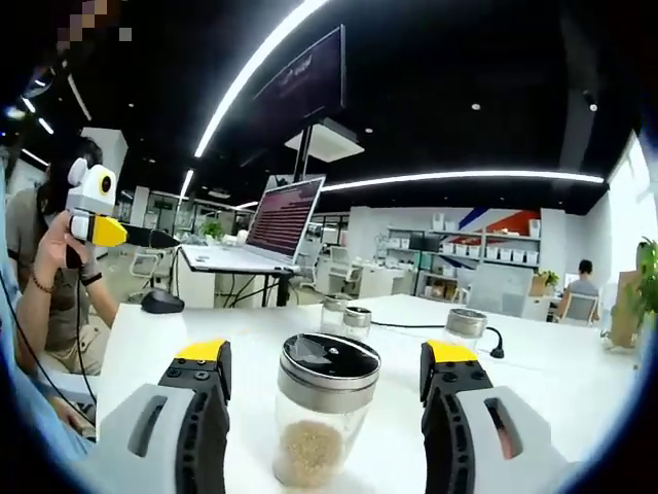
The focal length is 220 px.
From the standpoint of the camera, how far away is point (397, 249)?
5113mm

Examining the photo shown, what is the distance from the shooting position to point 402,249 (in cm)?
500.3

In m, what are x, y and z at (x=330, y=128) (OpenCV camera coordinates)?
(0.042, -1.622, 2.669)

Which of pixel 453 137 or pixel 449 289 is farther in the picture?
pixel 449 289

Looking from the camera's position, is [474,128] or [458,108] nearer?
[458,108]

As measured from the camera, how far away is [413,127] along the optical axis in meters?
2.554

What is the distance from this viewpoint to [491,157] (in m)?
2.625

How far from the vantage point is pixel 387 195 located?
17.694ft

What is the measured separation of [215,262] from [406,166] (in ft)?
13.571

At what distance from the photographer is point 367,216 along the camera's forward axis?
5750 millimetres

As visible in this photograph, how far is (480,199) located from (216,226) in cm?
561.9

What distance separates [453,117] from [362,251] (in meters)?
4.072

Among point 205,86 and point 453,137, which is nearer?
point 205,86

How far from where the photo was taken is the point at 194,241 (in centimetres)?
201.0

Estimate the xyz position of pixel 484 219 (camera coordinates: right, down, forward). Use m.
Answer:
(3.764, -0.634, 4.172)

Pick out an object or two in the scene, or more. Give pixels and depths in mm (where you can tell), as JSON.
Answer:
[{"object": "table", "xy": [576, 380]}, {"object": "seasoning bottle", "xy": [323, 410], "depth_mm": 80}]

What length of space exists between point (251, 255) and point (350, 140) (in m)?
2.825

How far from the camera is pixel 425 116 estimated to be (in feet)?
7.403
